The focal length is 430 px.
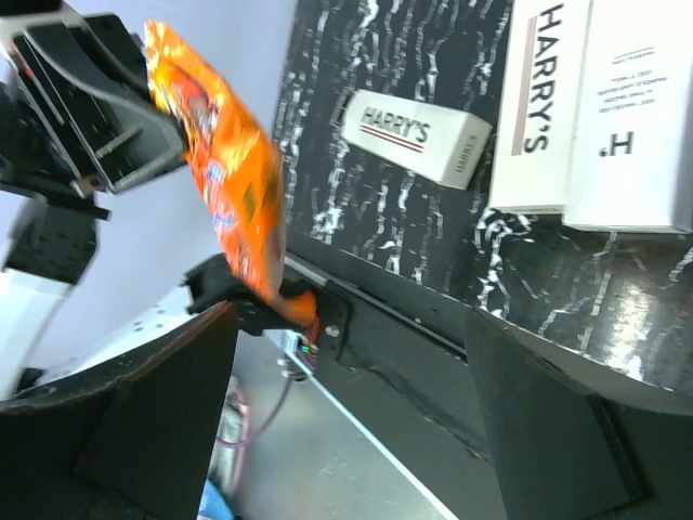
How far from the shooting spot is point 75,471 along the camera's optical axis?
2.55 inches

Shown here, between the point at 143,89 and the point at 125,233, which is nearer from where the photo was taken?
the point at 143,89

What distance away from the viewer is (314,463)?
1.691ft

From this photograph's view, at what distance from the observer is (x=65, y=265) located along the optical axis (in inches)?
14.02

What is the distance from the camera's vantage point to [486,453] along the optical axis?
12.54 inches

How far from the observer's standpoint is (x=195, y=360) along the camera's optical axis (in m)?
0.113

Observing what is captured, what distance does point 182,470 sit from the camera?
0.105 meters

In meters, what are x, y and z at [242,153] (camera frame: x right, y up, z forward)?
(-0.038, 0.039, 0.149)

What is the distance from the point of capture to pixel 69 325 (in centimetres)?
70.7

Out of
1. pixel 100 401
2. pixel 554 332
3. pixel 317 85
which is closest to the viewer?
pixel 100 401

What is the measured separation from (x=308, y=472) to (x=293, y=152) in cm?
44.7

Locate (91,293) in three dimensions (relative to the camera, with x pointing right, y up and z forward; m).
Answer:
(-0.438, -0.048, 0.710)

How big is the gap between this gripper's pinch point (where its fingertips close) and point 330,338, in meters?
0.358

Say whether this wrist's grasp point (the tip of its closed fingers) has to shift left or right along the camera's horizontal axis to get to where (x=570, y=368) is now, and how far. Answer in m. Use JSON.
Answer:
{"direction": "right", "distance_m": 0.048}

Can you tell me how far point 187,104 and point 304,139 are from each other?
0.445 meters

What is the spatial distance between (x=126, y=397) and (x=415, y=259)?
347 mm

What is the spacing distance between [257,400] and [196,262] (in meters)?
0.284

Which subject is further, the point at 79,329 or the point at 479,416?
the point at 79,329

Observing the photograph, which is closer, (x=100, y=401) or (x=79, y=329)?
(x=100, y=401)

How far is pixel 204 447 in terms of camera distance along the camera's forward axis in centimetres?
12.0

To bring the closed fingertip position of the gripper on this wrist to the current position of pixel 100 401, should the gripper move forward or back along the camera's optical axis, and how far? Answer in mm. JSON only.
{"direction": "back", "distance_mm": 78}

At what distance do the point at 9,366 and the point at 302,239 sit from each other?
35.1 cm

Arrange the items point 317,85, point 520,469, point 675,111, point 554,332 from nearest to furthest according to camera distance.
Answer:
point 520,469 → point 675,111 → point 554,332 → point 317,85

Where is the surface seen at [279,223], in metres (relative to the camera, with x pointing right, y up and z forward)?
(-0.026, 0.015, 0.157)

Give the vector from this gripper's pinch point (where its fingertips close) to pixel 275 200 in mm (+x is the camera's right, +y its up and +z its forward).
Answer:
(-25, 42, 3)

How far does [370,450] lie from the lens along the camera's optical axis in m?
0.431

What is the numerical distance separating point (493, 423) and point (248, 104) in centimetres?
74.8
